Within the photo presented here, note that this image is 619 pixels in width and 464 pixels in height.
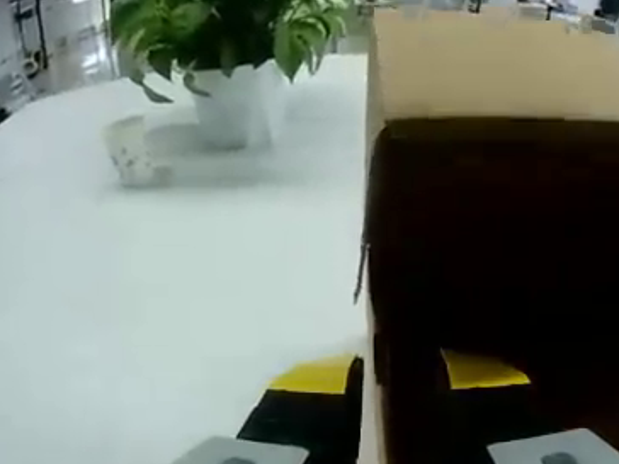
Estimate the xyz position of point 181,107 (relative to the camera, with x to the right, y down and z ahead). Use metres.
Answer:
(-0.288, -0.256, 0.717)

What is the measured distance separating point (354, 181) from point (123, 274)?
0.291 metres

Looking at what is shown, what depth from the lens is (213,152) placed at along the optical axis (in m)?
0.532

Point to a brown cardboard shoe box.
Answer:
(562,92)

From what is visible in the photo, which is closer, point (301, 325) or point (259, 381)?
point (259, 381)

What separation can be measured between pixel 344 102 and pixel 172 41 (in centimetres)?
35.3

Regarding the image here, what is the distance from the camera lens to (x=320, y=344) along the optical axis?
270 mm

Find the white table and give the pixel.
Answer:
(85, 313)

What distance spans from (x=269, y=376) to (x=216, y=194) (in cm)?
25.6

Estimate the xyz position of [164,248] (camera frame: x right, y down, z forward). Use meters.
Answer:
(-0.160, 0.021, 0.374)

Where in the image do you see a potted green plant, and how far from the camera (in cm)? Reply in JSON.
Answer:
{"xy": [230, 24], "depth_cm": 38.3}

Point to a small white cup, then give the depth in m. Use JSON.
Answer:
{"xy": [133, 152], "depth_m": 0.456}

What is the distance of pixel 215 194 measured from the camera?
443mm

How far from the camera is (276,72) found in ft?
1.573

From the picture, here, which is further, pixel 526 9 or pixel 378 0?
pixel 378 0

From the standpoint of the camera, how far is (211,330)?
28.9 centimetres

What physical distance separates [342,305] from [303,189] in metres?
0.178

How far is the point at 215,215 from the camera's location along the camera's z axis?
1.342 ft

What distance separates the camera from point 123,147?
44.5 centimetres

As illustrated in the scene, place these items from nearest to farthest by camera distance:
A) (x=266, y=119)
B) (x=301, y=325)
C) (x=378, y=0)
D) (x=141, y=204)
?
(x=301, y=325) < (x=141, y=204) < (x=266, y=119) < (x=378, y=0)

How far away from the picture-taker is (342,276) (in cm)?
32.2
